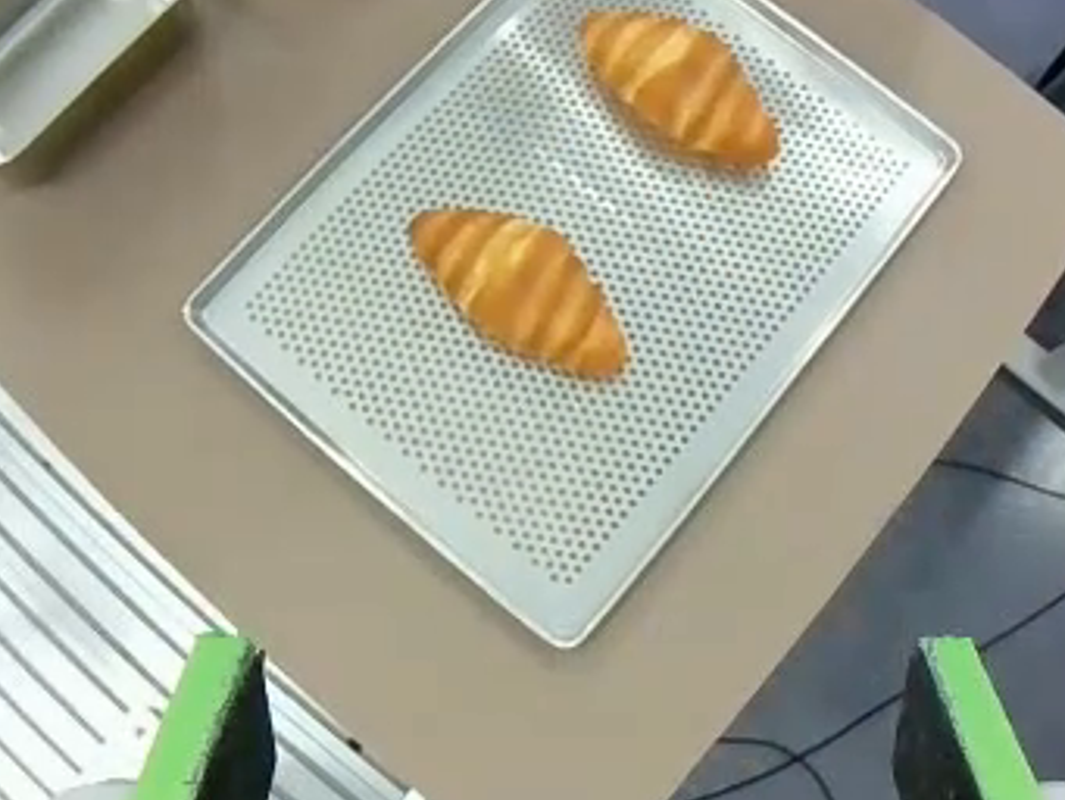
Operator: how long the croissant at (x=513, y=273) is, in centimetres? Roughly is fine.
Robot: It measures roughly 12 cm.
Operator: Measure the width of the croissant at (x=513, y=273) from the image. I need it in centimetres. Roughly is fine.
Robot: About 7 cm across.
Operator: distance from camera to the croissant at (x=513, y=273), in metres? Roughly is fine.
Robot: Roughly 0.63 m.
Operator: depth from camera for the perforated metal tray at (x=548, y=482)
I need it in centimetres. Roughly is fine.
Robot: Around 64 cm.
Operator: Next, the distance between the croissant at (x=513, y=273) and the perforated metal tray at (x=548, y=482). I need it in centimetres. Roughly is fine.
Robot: 12 cm
